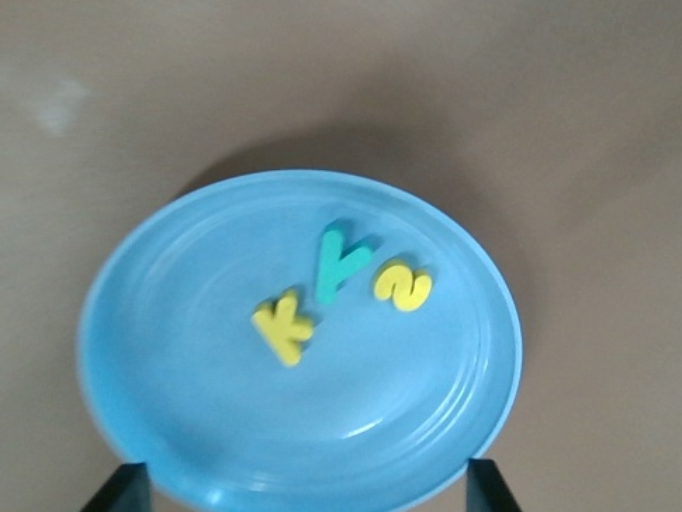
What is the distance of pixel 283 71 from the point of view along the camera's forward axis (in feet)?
0.694

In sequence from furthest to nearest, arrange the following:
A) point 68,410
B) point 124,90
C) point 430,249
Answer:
point 68,410 > point 430,249 > point 124,90

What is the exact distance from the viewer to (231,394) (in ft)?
0.880

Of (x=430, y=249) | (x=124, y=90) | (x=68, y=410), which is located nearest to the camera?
(x=124, y=90)

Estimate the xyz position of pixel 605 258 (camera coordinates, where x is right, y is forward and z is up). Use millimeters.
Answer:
(123, 251, -1)

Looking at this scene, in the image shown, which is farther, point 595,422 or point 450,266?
point 595,422

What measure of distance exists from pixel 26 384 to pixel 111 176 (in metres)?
0.124

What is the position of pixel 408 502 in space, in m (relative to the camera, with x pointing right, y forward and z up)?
(0.035, 0.280, -0.129)

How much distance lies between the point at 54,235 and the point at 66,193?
0.021 meters

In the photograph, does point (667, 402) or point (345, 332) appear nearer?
point (345, 332)

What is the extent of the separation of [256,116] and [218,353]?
11.2 centimetres

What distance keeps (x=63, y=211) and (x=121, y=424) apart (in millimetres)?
102

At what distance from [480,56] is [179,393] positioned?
0.203 m

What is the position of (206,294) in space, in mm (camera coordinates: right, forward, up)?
(-61, 245, -17)

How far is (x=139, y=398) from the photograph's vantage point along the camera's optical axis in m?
0.258

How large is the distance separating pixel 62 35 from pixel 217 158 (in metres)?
0.071

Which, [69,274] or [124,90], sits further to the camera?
[69,274]

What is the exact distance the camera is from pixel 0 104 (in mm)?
213

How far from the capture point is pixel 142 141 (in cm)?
22.1

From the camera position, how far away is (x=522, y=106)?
22.0cm

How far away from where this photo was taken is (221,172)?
8.96 inches

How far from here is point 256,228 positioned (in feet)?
0.757

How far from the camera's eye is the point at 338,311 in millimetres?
251
